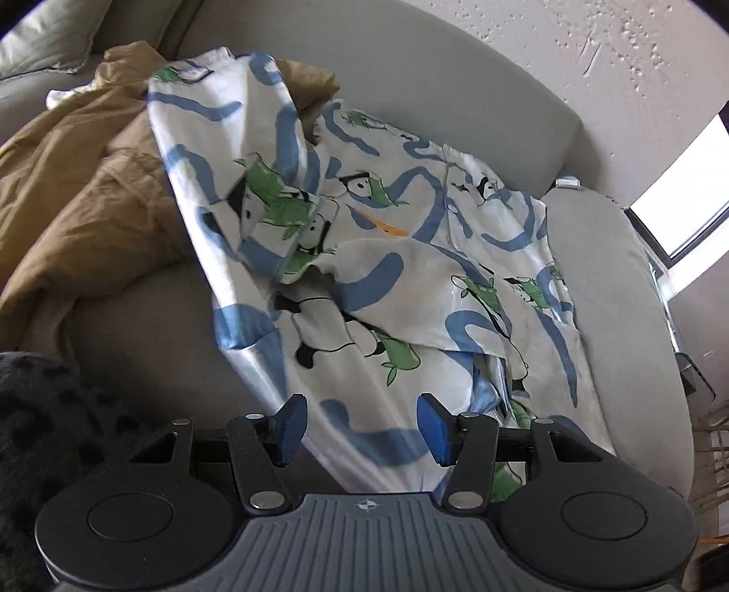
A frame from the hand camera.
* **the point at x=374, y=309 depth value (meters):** 0.26
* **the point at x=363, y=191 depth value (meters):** 0.39
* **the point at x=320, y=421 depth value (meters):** 0.19
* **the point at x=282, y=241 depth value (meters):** 0.25
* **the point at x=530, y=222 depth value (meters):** 0.54
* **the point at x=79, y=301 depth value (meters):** 0.16
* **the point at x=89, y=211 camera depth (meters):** 0.14
